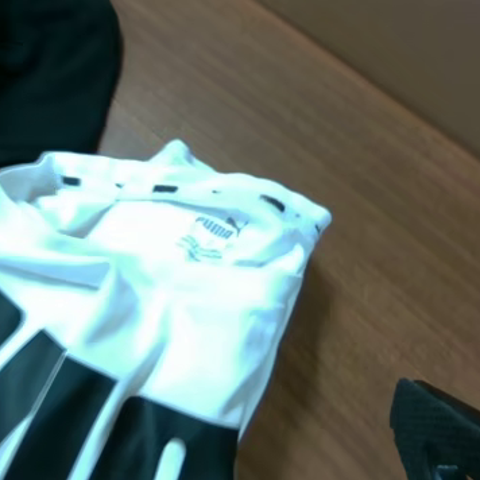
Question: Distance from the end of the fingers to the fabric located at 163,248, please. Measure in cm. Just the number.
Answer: 12.0

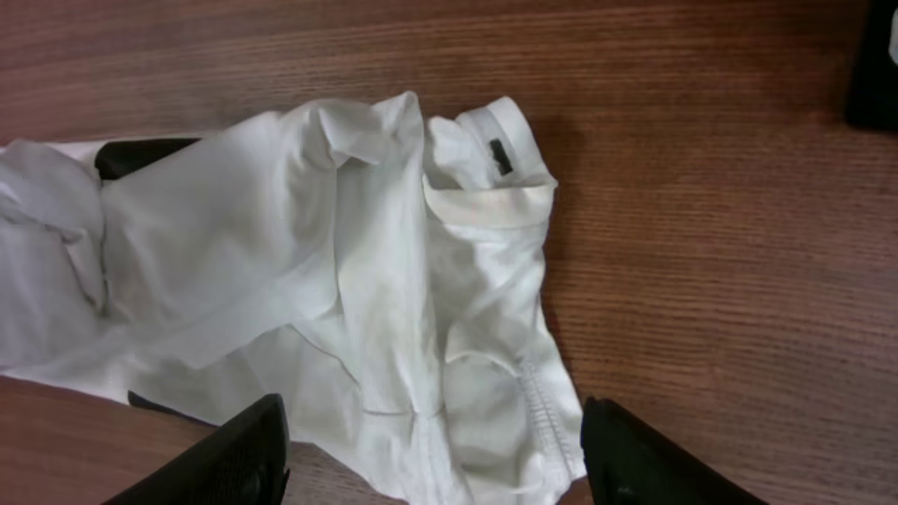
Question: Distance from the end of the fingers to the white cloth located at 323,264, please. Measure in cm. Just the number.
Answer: 10.6

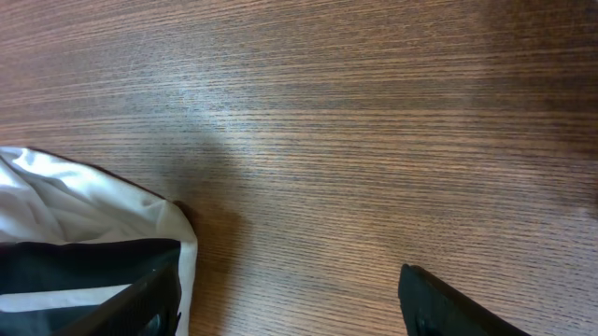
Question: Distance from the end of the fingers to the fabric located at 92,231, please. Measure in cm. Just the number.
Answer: 18.3

